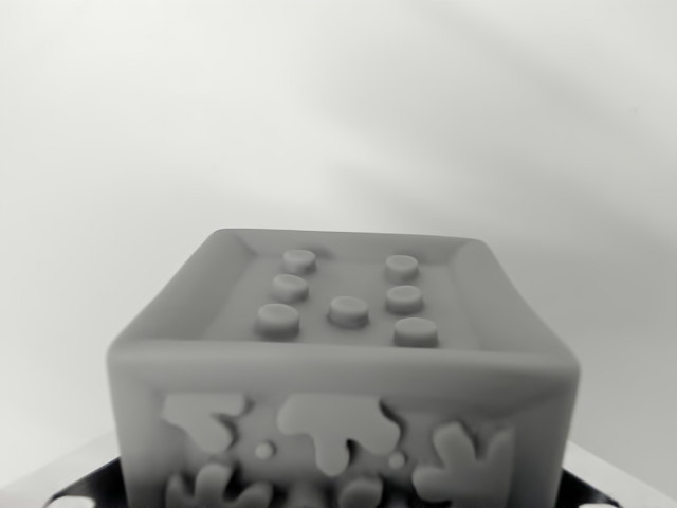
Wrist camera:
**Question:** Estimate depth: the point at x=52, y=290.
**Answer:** 23.6 centimeters

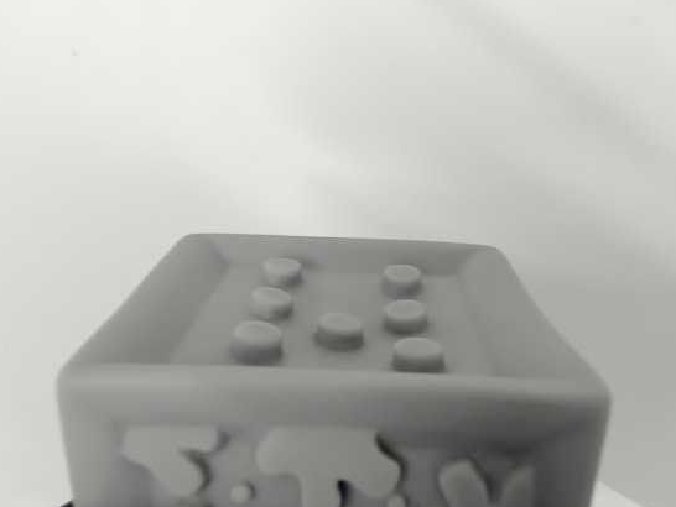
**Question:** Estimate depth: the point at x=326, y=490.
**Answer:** 7.6 centimeters

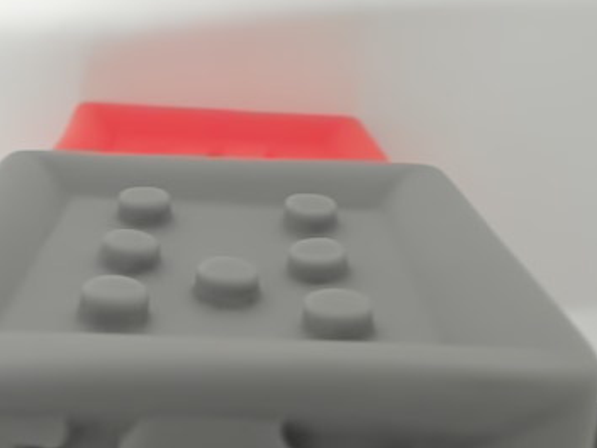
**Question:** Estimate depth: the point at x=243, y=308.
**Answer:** 7.8 centimeters

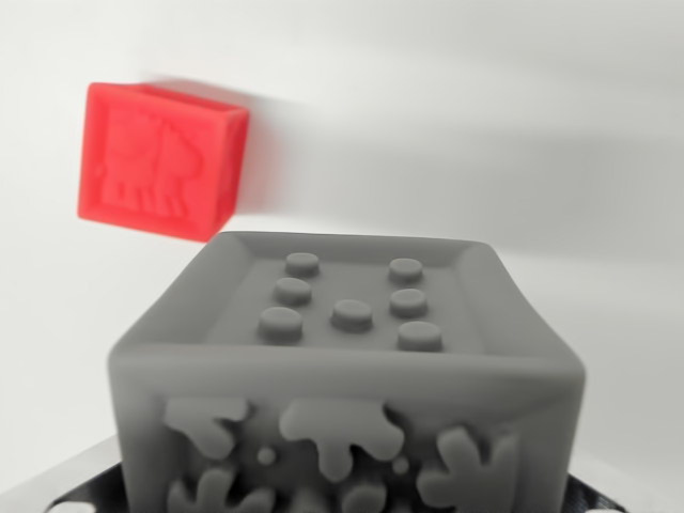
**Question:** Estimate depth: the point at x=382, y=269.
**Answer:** 9.9 centimeters

